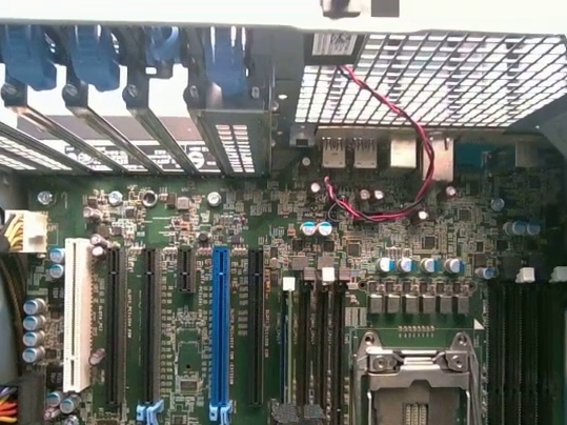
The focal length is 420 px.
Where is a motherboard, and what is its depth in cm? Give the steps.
Position in the image: (234, 300)
Edges: (32, 329), (501, 317)
Apparent span = sqrt((501 - 32)^2 + (329 - 317)^2) = 469 px
Physical span ≈ 27.8 cm
Distance = focal length * physical span / apparent span = 420 * 27.8 / 469 = 24.9 cm
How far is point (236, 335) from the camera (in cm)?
24.8
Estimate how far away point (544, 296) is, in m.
0.249
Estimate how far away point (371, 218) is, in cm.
24.0
